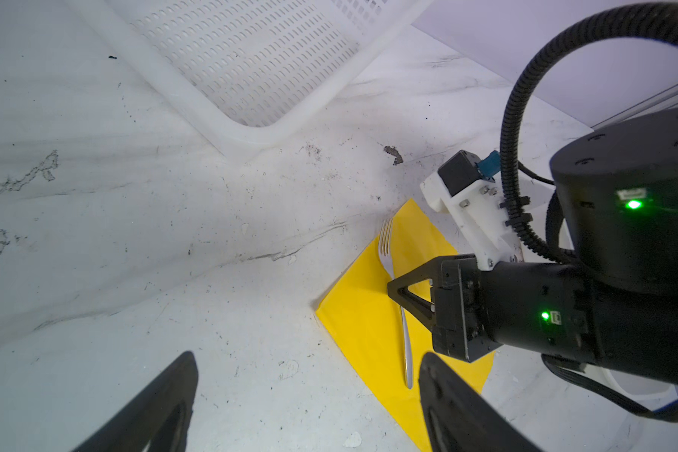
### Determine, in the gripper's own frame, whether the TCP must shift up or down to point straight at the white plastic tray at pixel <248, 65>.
up

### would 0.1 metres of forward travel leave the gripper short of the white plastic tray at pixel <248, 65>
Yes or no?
yes

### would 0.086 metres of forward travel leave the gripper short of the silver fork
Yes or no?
yes

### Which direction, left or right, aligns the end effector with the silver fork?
right

